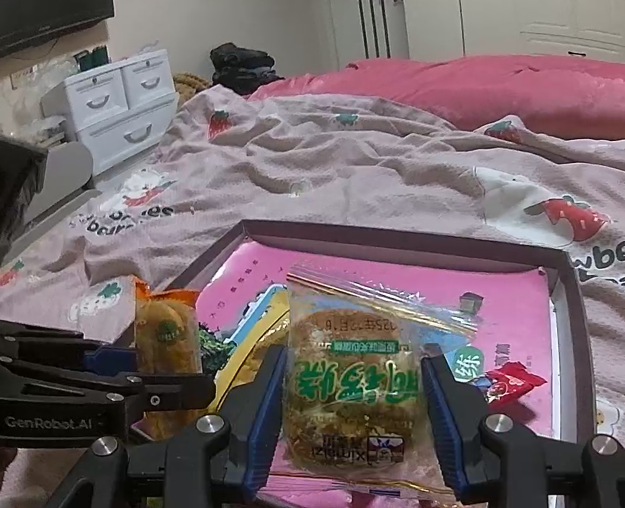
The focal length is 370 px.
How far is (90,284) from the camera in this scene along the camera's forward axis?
1.253 feet

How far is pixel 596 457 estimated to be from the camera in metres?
0.05

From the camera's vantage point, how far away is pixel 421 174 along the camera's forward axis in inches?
15.92

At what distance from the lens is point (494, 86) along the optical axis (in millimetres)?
572

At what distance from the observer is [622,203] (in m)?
0.29

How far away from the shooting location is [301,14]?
8.867ft

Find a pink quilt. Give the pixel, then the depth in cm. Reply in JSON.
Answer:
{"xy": [599, 105], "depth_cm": 47.5}

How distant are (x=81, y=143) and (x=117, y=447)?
1.38 metres

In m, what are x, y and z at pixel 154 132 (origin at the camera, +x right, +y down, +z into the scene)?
(-0.704, -0.524, 1.437)

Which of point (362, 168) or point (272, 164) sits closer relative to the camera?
point (362, 168)

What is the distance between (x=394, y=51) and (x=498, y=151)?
2950 mm

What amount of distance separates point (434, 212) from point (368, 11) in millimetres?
3164

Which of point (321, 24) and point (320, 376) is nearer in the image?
point (320, 376)

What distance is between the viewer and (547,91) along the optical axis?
525 millimetres

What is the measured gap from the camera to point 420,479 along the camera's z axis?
8.8 centimetres

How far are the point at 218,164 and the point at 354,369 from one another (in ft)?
1.72

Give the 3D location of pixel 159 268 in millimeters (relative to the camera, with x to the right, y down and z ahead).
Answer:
(-160, 15, 359)

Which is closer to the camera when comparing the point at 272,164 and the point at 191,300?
the point at 191,300
